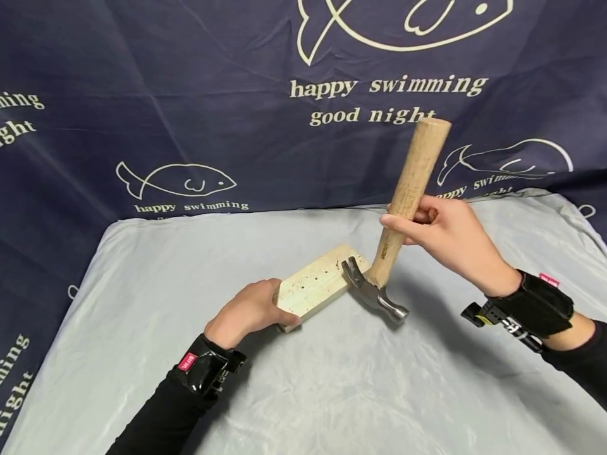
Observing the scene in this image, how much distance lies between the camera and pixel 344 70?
15.55 inches

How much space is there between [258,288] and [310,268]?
145 mm

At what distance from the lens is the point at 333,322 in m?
0.512

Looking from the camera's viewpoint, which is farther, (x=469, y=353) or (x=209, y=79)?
(x=469, y=353)

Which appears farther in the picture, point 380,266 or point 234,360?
point 380,266

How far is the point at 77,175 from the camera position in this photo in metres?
0.561

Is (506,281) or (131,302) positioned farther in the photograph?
(131,302)

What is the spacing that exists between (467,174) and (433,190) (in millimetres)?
78

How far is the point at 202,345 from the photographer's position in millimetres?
351

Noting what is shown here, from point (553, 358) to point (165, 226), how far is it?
0.702 meters

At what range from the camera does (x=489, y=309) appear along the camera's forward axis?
335mm

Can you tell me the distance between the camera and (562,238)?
1.982ft

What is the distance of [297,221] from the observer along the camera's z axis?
0.681m

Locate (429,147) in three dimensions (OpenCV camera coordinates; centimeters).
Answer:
(13.4, -9.5, 31.9)

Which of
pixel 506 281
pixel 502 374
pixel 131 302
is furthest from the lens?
pixel 131 302

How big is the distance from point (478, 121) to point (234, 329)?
1.636ft

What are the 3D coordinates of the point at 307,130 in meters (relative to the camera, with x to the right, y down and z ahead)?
(0.006, -0.170, 0.466)

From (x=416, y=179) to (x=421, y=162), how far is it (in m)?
0.022

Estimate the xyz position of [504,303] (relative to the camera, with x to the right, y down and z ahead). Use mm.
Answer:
(209, 88, 312)

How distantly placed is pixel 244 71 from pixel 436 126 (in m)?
0.256

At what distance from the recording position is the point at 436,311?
525mm

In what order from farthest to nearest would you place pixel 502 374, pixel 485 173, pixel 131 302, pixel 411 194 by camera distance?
pixel 485 173 → pixel 131 302 → pixel 502 374 → pixel 411 194

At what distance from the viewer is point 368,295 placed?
0.490 m
